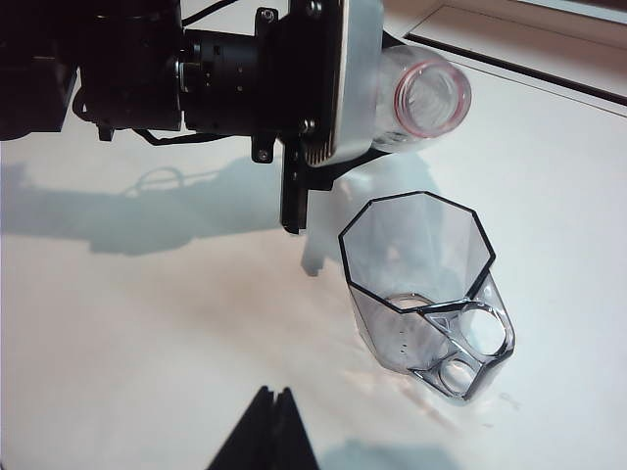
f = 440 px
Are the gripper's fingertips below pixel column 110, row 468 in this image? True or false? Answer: False.
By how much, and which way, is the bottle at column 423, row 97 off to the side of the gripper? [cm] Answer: 5.3 cm to the right.
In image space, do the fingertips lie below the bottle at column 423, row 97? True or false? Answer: True.
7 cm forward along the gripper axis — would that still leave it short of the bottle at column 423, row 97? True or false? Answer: true
